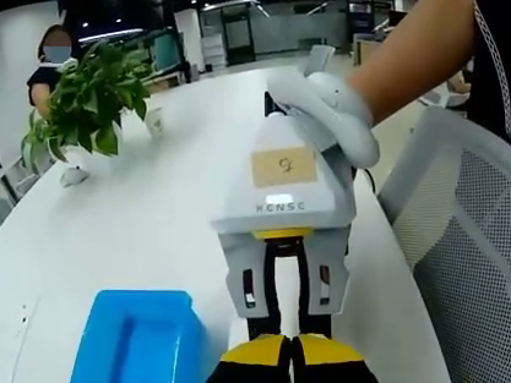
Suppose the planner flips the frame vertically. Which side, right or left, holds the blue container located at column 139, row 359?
left

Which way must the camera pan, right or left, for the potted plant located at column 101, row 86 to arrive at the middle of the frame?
left

